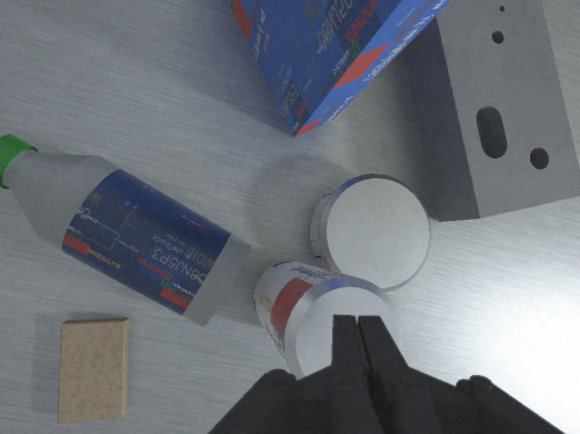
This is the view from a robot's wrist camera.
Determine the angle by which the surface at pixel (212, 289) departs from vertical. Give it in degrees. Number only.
81
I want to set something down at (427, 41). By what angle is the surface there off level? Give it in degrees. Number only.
90
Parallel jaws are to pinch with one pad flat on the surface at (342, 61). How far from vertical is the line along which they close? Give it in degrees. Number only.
90
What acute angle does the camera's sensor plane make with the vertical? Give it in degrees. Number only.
78
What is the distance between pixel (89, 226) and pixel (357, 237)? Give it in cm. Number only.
16.5
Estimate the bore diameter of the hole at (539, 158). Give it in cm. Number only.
1.6
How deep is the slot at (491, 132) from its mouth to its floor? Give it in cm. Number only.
2.2
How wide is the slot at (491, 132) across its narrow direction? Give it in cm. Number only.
2.1
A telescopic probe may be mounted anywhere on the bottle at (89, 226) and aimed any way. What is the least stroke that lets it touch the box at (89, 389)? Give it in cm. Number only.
2.7
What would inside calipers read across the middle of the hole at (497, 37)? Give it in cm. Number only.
1.0
